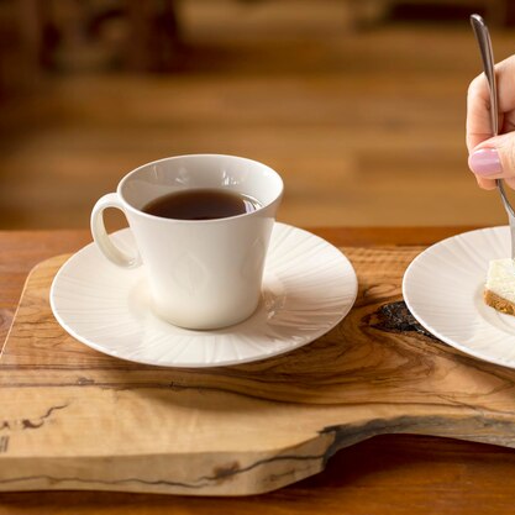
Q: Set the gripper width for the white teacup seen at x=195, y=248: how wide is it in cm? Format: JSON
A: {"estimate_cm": 8.7}
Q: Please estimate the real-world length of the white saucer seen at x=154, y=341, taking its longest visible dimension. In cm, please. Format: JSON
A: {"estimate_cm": 15.0}
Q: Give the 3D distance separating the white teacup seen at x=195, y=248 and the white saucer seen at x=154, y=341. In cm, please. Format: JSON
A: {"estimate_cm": 5.0}
